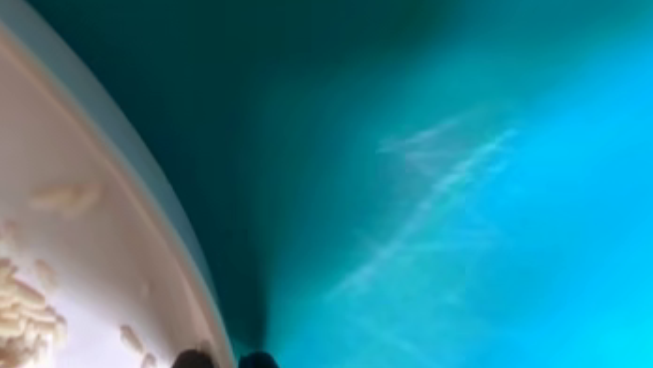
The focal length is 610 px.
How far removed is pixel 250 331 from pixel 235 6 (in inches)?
2.10

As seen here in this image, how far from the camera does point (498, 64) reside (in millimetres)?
71

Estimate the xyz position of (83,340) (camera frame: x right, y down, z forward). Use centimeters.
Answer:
(-3.8, 2.4, 9.1)

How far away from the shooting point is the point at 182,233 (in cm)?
8.2

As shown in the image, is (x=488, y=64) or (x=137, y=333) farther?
(x=137, y=333)

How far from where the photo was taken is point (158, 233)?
0.267 feet

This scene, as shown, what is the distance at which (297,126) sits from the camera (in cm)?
7.6

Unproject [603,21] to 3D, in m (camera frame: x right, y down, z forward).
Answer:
(0.028, -0.017, 0.068)

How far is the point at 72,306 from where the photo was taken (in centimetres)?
8.7

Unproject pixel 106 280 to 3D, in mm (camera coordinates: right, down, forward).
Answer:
(-32, 14, 85)

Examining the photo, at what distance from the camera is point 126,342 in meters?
0.09

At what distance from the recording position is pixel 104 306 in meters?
0.09

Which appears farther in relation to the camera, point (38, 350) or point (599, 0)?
point (38, 350)

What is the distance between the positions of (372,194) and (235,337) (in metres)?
0.04

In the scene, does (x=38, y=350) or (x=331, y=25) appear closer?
(x=331, y=25)

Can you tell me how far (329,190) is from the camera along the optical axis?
0.08 m

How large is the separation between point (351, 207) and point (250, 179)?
0.01 metres

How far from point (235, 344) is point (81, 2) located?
59 mm

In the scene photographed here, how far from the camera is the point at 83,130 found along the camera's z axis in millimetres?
73
